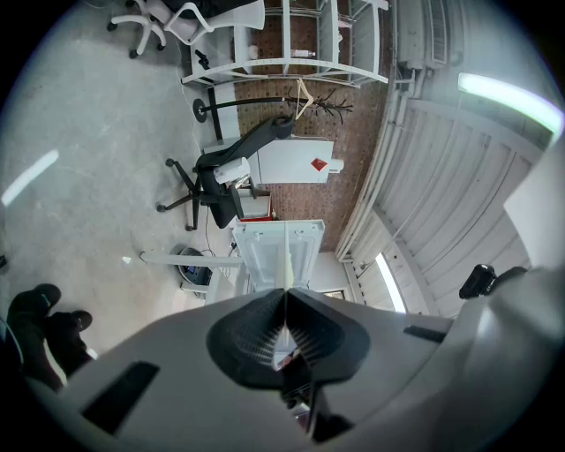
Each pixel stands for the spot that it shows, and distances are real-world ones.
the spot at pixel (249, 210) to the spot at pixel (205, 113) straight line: 53.9 inches.
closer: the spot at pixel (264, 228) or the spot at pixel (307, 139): The spot at pixel (264, 228).
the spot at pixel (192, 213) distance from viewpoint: 39.4 inches.
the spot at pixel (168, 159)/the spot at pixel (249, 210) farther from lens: The spot at pixel (249, 210).
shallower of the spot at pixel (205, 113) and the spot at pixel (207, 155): The spot at pixel (207, 155).
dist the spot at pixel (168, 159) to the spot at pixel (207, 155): 14.5 inches.
